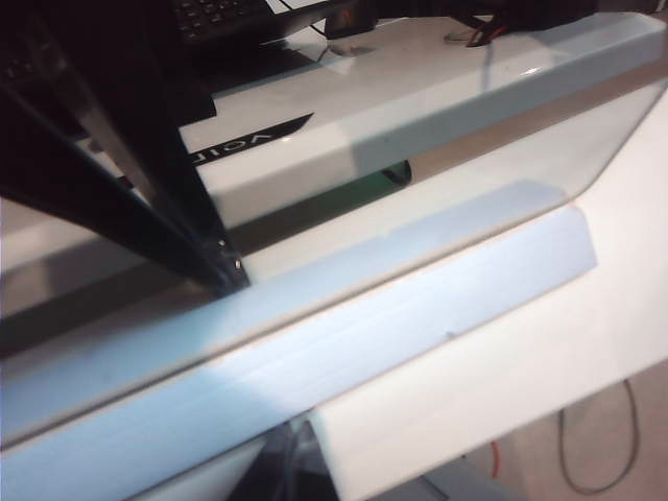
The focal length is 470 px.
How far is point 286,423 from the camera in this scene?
107 mm

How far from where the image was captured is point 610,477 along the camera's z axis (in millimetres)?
1144

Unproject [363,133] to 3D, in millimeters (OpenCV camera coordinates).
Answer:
(12, -62, 243)

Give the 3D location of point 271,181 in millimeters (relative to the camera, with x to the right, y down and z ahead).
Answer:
(-34, -35, 233)

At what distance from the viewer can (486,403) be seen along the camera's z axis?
12.0 cm

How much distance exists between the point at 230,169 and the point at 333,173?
0.052 metres

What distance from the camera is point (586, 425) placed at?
1.151m

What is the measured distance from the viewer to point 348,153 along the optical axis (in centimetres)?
24.2

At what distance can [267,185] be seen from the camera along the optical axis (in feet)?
0.766

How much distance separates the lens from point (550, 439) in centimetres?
110.3

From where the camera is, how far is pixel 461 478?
1.434 feet

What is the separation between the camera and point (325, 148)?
9.41 inches

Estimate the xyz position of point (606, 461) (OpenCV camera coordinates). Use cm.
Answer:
(64.5, 50.8, 115.1)
